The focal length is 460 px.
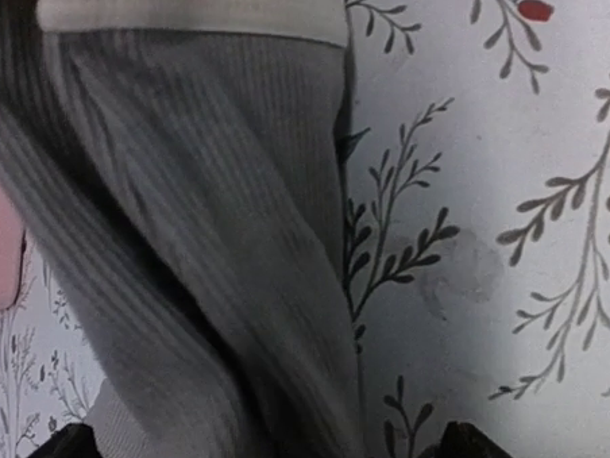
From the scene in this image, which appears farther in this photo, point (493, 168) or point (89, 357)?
point (89, 357)

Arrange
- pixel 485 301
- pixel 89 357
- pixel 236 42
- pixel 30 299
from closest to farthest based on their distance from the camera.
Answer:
pixel 236 42
pixel 485 301
pixel 89 357
pixel 30 299

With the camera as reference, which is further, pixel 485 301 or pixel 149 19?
pixel 485 301

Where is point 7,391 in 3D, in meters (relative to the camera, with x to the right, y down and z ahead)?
(-0.244, 0.137, 0.310)

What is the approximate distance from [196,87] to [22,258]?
0.33 m

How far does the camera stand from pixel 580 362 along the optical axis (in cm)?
8.8

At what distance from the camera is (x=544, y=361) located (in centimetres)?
9.3

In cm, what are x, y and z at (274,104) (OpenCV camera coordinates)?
(-0.6, -2.5, 9.0)

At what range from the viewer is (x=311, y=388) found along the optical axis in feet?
0.26

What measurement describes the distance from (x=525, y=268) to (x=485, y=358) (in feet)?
0.08

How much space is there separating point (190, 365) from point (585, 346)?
0.272 ft

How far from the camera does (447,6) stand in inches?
4.85

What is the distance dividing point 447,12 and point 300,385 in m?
0.11

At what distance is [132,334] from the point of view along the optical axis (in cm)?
6.2

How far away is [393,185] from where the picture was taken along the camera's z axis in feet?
0.42

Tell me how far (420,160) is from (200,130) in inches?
2.80

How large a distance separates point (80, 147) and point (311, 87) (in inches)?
2.27

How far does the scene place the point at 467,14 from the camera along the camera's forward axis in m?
0.12

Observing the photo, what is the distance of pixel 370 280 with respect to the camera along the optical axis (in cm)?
12.7

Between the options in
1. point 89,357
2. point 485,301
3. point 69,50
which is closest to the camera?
point 69,50

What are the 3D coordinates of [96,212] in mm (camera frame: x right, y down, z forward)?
(-29, -2, 60)

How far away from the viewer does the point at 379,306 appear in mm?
123

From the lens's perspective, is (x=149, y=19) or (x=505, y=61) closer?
(x=149, y=19)
